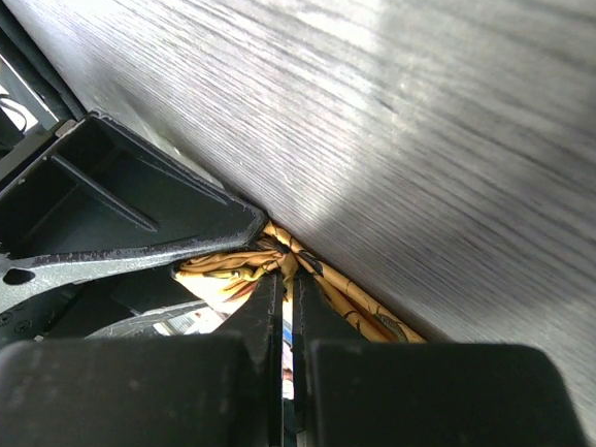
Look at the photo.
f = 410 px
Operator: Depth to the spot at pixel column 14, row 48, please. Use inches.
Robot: 8.9 in.
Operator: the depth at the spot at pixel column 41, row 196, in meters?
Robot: 0.148 m.
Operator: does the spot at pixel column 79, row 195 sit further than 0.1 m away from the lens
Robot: Yes.
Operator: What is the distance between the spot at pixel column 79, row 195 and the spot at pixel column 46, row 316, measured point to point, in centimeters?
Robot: 6.2 cm.
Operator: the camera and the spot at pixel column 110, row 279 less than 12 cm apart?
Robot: No.
